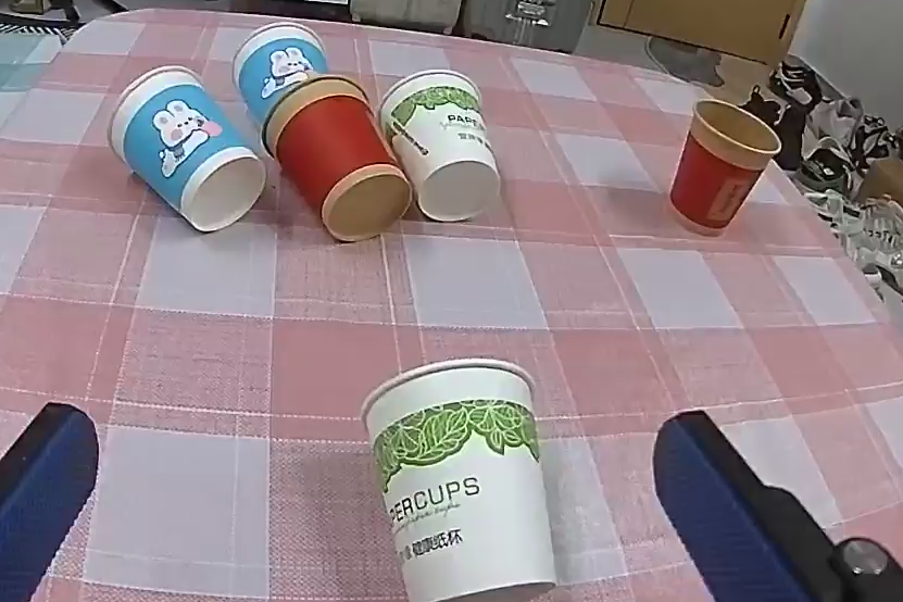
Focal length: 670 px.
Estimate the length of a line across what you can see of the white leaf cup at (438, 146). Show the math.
Actual size ≈ 10.4 cm
Opposite edges: (419, 73), (458, 220)
Apparent size = √((458 − 419)² + (220 − 73)²) = 152 px
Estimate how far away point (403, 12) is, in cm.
180.4
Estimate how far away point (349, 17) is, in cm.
181.7
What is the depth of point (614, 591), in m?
0.245
